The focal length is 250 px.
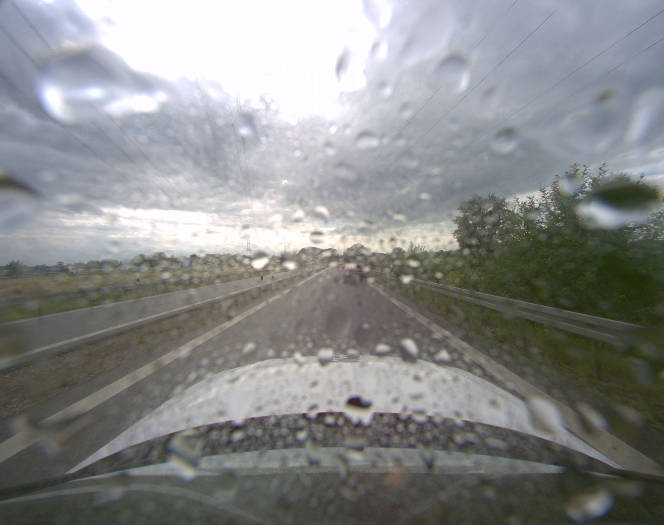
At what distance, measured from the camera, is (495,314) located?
6488mm

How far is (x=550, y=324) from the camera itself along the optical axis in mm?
3934

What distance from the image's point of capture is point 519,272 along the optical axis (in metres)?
6.66

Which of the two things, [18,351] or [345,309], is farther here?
[345,309]

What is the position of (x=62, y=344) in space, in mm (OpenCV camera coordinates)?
(-5647, 1703, 5126)

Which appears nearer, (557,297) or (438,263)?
(557,297)

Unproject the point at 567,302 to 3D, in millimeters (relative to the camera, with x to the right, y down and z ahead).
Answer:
(5270, 927, 5664)

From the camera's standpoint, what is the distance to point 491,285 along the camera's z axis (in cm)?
899

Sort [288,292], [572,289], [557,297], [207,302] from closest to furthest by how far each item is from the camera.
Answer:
[557,297], [572,289], [207,302], [288,292]

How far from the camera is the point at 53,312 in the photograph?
34.9 ft

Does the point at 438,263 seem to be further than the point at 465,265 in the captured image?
Yes

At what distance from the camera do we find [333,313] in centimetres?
733

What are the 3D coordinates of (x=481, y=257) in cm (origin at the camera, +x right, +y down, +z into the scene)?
(565, -14, 967)

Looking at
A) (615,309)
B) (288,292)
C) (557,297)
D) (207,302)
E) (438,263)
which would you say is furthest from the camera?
(438,263)

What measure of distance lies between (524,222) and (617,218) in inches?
76.4

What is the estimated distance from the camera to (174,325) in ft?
21.3

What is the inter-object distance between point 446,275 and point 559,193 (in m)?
8.41

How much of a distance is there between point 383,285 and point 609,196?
1126 centimetres

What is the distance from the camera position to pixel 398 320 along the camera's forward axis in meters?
6.58

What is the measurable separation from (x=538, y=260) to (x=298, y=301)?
781 cm

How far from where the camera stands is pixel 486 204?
251ft

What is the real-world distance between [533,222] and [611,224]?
1756mm

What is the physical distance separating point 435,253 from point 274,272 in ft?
35.7
